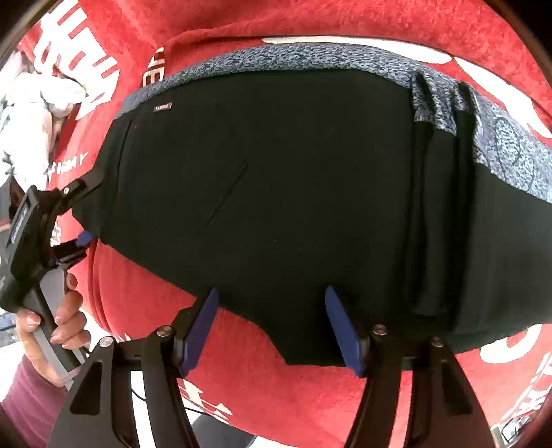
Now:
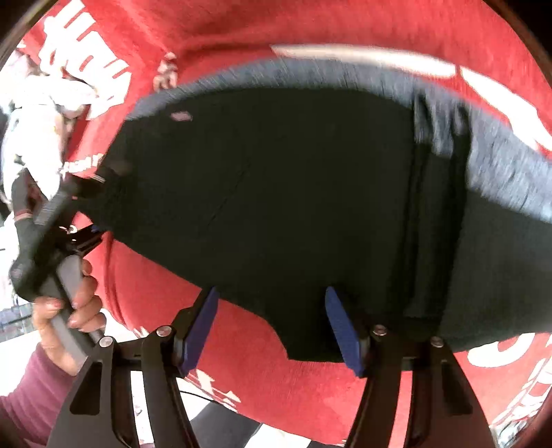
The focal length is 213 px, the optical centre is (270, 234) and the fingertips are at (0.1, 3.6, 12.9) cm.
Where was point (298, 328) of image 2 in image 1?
[294, 331]
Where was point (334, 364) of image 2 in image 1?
[332, 368]
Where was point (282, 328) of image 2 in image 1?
[280, 330]
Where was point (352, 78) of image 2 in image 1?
[345, 60]
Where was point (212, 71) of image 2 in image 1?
[199, 62]
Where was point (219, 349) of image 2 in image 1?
[209, 359]
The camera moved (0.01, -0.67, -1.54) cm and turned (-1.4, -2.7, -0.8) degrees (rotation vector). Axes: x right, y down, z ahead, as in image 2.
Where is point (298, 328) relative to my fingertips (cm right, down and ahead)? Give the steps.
Same point in image 1: (294, 331)
Lens distortion: small
Without the rotation = (294, 331) rotated by (1.4, 2.7, 0.8) degrees = (303, 326)
Parallax in x = 303 - 298 = 5 px, too small to triangulate
Estimated depth ≈ 13.2 cm
Right of the camera ≈ 1.9 cm
Down from the camera ≈ 6.4 cm
Offset = (right, down, depth) - fingertips = (1.9, 6.4, 13.2) - (0.1, 3.6, 12.9) = (1.8, 2.8, 0.3) cm
Between the fingers? no
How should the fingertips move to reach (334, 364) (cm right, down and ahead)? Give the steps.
Same point in image 1: (332, 368)
Lens distortion: too large to triangulate
Estimated depth ≈ 12.9 cm
Right of the camera ≈ 4.6 cm
Down from the camera ≈ 9.5 cm
Offset = (right, down, depth) - fingertips = (4.6, 9.5, 12.9) - (0.1, 3.6, 12.9) = (4.5, 5.9, 0.0) cm
Between the fingers? no
